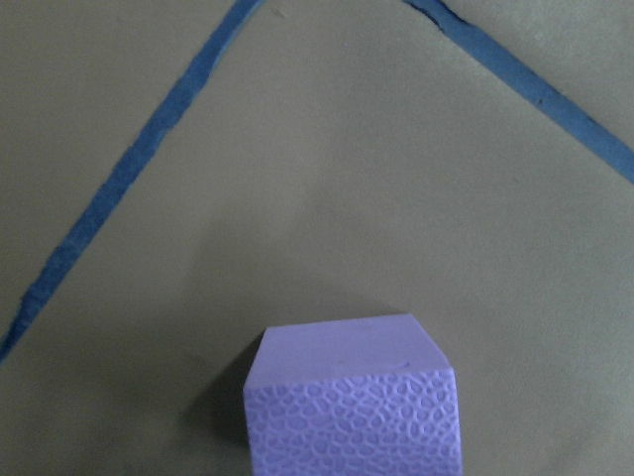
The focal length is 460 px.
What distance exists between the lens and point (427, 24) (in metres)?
0.179

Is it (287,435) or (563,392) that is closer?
(287,435)

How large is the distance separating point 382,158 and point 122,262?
0.376 ft

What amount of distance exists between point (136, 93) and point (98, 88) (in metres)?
0.015

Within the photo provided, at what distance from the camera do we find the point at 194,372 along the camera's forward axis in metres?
0.193

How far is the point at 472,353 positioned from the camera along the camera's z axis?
0.627 ft

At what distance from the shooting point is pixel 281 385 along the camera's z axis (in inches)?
5.20

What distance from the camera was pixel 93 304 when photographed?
0.624 ft

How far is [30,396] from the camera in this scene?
194 mm

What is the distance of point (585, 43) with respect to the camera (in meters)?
0.179

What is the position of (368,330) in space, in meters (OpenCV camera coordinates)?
(0.019, 0.036, 0.174)

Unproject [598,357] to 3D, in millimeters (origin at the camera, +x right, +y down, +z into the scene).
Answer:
(117, 51, 191)

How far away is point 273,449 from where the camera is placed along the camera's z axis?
13.4cm

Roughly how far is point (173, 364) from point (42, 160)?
0.099 m

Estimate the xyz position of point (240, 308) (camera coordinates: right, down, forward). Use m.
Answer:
(-0.032, 0.030, 0.190)

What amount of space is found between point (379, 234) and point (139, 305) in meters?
0.104

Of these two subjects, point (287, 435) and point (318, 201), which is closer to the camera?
point (287, 435)

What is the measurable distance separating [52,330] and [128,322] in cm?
3.2

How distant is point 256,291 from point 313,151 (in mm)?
62

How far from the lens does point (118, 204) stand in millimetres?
186

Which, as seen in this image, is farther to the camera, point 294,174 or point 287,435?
point 294,174
